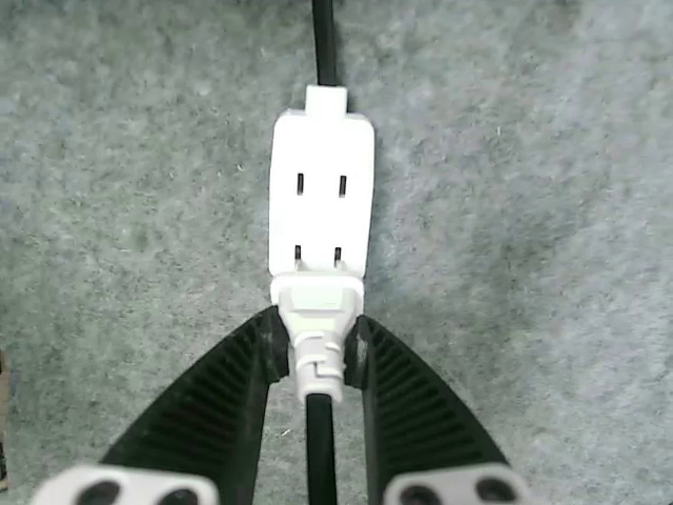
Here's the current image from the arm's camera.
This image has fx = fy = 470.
the white outlet block at column 321, row 195 ↔ pixel column 481, row 439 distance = 75mm
distance between pixel column 191, row 274 and the white two-prong plug at column 315, row 315 = 63mm
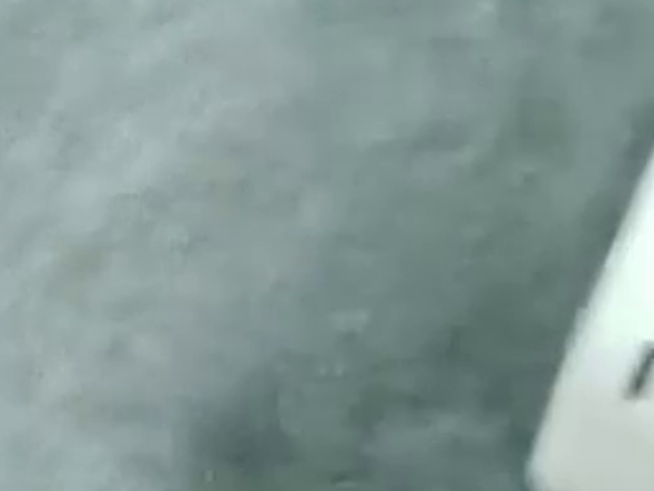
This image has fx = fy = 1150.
pixel column 199, row 263 ↔ pixel column 545, row 202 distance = 51mm
distance between pixel column 352, row 133 and pixel column 650, row 344 = 58mm
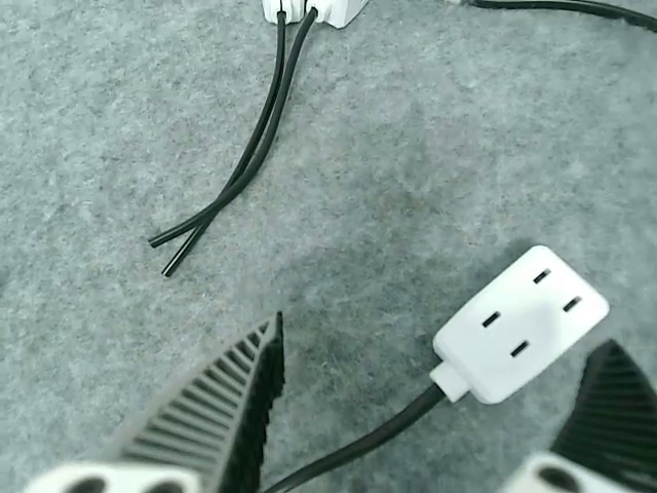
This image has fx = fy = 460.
the white socket at column 518, row 323 ↔ the grey tabletop at column 431, row 133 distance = 90mm
distance between pixel column 555, row 38 and pixel column 227, row 325 = 187mm
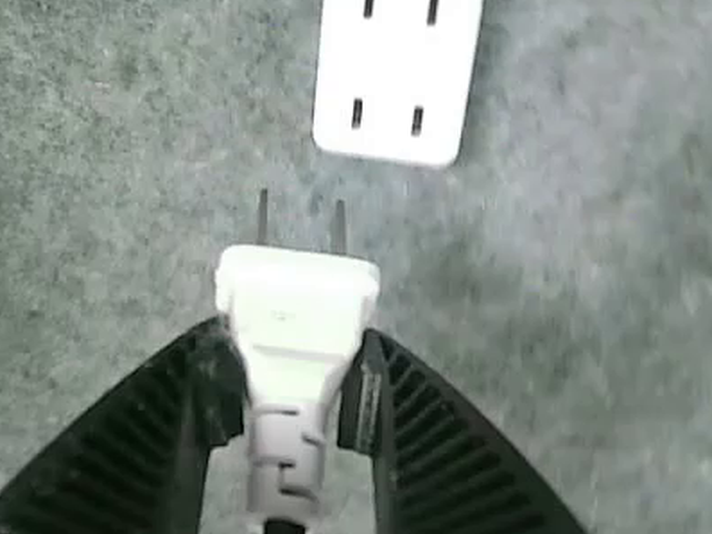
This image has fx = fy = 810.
the white rectangular outlet socket at column 400, row 27 ↔ the white two-prong plastic plug at column 298, row 296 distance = 61mm
distance between pixel column 214, row 108 and pixel column 400, row 280 = 62mm
